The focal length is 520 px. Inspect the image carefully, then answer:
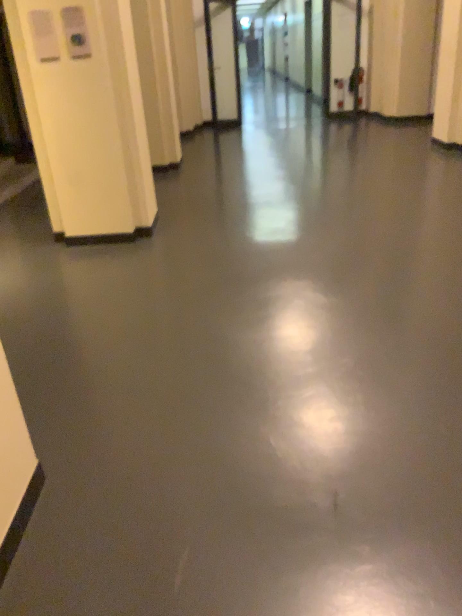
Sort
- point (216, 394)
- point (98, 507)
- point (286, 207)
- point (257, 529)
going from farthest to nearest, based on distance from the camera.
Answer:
point (286, 207) → point (216, 394) → point (98, 507) → point (257, 529)

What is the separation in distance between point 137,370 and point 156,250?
1.74 metres

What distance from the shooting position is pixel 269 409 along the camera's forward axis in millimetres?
2217

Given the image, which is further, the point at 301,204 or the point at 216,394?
the point at 301,204

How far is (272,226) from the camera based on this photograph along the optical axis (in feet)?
14.6

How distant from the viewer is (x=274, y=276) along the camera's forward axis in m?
3.49

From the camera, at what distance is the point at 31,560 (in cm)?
162

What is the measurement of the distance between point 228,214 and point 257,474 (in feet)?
10.7

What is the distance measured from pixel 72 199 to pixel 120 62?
1.10m

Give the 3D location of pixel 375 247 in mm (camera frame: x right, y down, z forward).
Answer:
(1076, -395, 3840)

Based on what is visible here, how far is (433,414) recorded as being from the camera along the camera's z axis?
2.11m

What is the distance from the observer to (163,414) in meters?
2.24

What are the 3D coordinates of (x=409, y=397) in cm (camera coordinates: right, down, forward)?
(77, 41, 222)

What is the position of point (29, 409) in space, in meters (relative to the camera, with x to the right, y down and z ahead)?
(-0.90, 0.48, 2.33)

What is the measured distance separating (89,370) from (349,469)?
1358 millimetres

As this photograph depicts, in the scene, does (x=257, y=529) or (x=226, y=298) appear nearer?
(x=257, y=529)

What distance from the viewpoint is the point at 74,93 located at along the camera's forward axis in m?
3.78

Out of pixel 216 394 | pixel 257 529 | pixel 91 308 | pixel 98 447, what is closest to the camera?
pixel 257 529

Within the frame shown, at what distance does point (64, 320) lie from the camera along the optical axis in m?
3.09

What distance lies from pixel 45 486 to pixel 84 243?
9.12ft

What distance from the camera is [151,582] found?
1.52 meters

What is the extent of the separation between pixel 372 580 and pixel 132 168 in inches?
137

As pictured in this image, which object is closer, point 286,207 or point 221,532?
point 221,532
